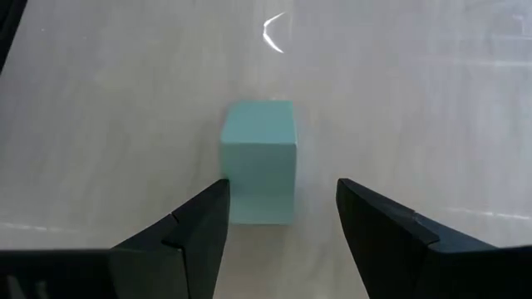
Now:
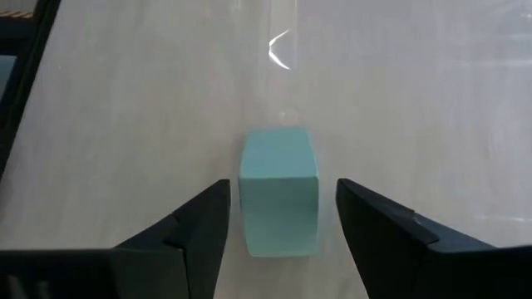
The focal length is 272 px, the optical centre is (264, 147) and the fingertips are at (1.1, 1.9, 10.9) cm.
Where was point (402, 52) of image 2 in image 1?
[393, 43]
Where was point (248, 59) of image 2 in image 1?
[240, 37]
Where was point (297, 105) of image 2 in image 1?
[283, 82]
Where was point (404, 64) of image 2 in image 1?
[394, 54]
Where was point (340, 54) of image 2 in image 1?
[332, 39]
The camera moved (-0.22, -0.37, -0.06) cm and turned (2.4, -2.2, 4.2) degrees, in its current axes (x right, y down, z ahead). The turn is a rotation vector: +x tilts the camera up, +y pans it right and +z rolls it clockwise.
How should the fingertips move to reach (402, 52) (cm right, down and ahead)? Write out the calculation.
Same point in image 1: (393, 43)
Lens distortion: small
Corrected for the turn = (393, 43) rotated by (-2.4, 2.2, -4.2) degrees = (396, 45)
Shift in y = 45 − 52 = -7 px, too small to triangulate
Depth by eye ≈ 13.9 cm
Right of the camera ≈ 7.2 cm
Down from the camera ≈ -4.9 cm
Offset = (right, down, depth) − fingertips = (7.2, -4.9, 13.9) − (1.1, 1.9, 10.9) = (6.1, -6.8, 3.0) cm
Is that point where the fingertips would close? no
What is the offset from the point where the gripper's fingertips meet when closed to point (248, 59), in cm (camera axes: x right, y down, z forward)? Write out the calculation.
Same point in image 1: (240, 37)
Lens distortion: small
Corrected for the turn = (240, 37) rotated by (-2.4, 2.2, -4.2) degrees = (243, 52)
Shift in y = 52 − 59 = -7 px, too small to triangulate
Depth by eye ≈ 14.6 cm
Right of the camera = (x − centre x) × depth ÷ focal length = (248 − 264) × 14.6 ÷ 272 = -0.9 cm
Down from the camera = (y − centre y) × depth ÷ focal length = (59 − 147) × 14.6 ÷ 272 = -4.7 cm
Offset = (right, down, depth) − fingertips = (-0.9, -4.7, 14.6) − (1.1, 1.9, 10.9) = (-2.0, -6.6, 3.7) cm
Is that point where the fingertips would close? no
